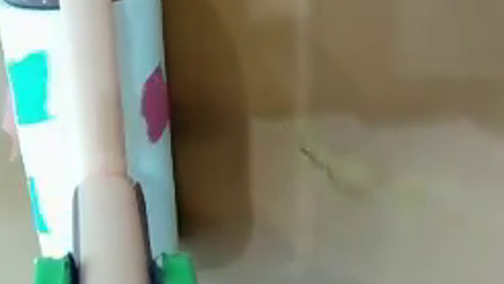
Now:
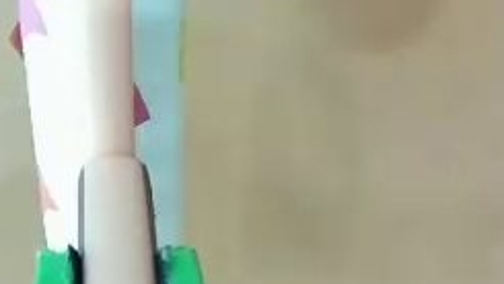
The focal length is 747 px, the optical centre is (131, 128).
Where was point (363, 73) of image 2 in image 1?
out of view
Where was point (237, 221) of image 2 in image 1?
out of view
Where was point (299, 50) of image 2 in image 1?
out of view
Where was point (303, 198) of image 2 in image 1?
out of view
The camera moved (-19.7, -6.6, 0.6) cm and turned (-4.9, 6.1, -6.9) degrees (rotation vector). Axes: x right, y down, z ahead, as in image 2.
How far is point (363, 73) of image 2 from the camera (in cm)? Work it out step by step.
Same point in image 1: out of view, so can't triangulate
Depth ≈ 28.9 cm
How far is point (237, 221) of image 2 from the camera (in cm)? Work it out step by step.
Same point in image 1: out of view, so can't triangulate
Depth ≈ 37.4 cm
